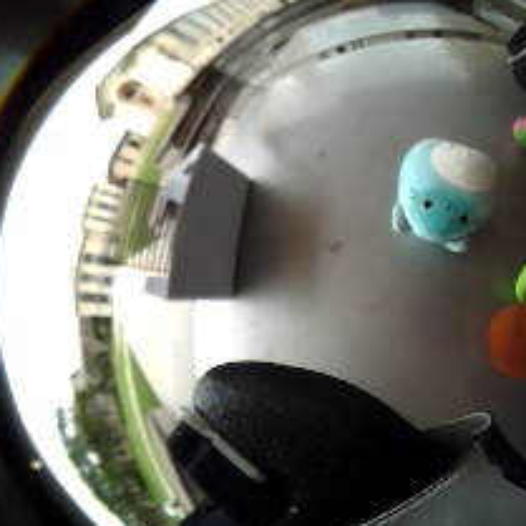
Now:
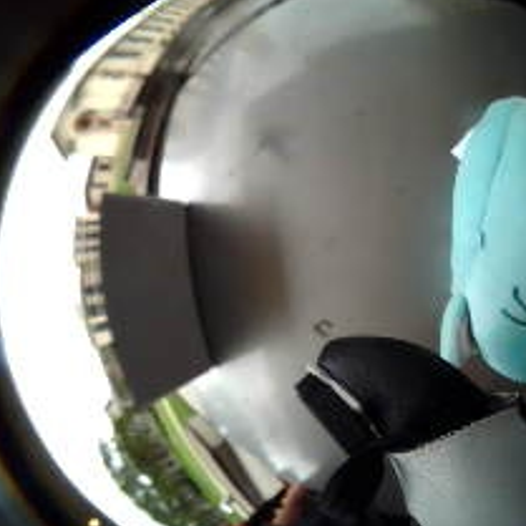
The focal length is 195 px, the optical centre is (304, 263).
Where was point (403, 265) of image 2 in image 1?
[372, 216]
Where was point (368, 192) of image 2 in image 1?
[360, 184]
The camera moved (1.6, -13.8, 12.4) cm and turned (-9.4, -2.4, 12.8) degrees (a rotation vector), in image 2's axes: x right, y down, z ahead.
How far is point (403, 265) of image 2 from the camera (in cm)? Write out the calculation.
In image 1: (372, 216)
Lens distortion: too large to triangulate
Depth ≈ 13.3 cm
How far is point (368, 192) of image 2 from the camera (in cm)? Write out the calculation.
In image 1: (360, 184)
Lens distortion: too large to triangulate
Depth ≈ 14.4 cm
